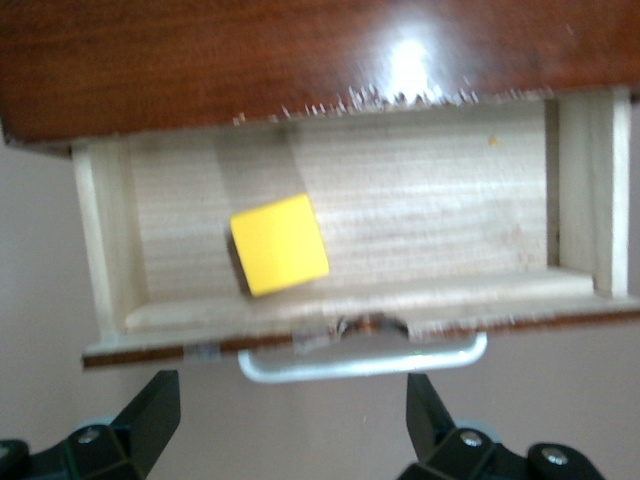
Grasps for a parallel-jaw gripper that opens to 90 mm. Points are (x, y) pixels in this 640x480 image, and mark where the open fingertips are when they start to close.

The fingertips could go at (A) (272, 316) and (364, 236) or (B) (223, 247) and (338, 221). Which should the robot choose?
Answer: B

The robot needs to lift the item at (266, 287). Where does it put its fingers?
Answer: [[231, 256], [335, 225]]

